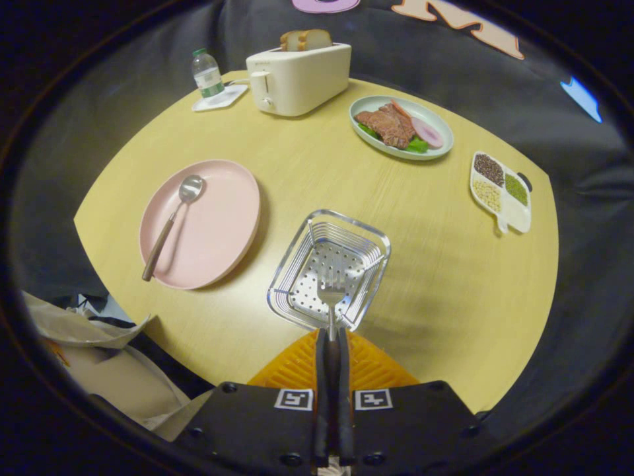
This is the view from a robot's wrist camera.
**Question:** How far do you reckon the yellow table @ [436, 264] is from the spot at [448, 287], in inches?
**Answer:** 1.7 inches

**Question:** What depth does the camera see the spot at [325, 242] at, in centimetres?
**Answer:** 27.4 centimetres

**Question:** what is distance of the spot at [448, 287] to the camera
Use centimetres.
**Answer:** 25.2 centimetres

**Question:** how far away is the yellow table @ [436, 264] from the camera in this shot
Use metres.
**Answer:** 0.264 metres

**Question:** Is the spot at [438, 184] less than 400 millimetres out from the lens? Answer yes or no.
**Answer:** Yes

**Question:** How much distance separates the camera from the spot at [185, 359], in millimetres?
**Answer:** 242 millimetres

